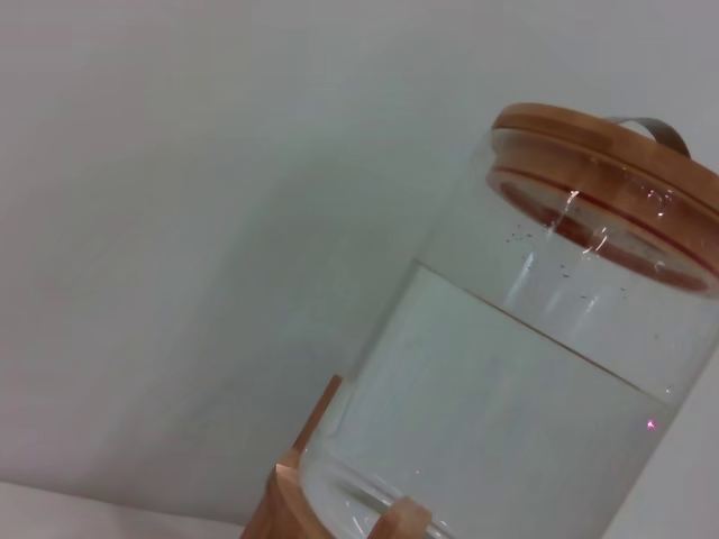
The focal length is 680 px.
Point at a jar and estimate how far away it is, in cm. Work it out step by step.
Position in the image: (537, 353)
Edges: (406, 275), (667, 426)
Size in pixels = sqrt((667 - 406)^2 + (426 - 275)^2) = 302 px
Real size: about 13.4 cm
Distance = focal length * real size / size in pixels = 680 * 13.4 / 302 = 30.2 cm
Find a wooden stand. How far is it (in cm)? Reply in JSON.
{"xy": [283, 515], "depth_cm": 30.6}
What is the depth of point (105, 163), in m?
0.37
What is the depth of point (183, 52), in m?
0.37
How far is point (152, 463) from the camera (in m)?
0.43
